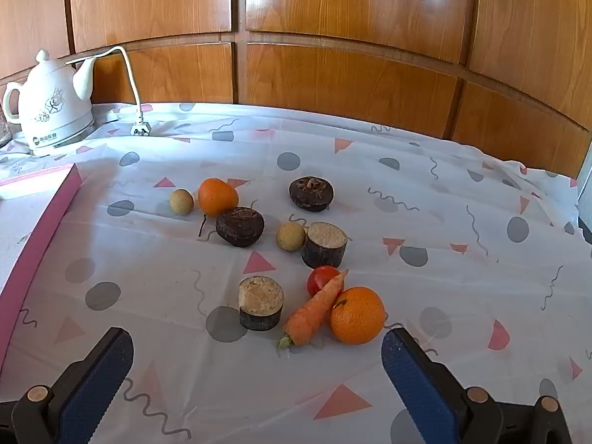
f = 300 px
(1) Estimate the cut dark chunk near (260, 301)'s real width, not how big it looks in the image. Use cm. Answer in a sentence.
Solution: The width across the cut dark chunk near (260, 301) works out to 3.0 cm.
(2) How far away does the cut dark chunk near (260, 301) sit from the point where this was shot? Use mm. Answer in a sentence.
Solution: In camera coordinates, the cut dark chunk near (260, 301) has a depth of 197 mm.
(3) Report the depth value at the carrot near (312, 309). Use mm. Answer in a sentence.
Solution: The estimated depth of the carrot near (312, 309) from the camera is 191 mm.
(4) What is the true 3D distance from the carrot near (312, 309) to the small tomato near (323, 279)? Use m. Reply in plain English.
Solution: Straight-line distance, the carrot near (312, 309) to the small tomato near (323, 279): 0.033 m.
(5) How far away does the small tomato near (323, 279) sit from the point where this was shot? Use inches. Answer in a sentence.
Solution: From where the picture was taken, the small tomato near (323, 279) is about 8.5 in away.
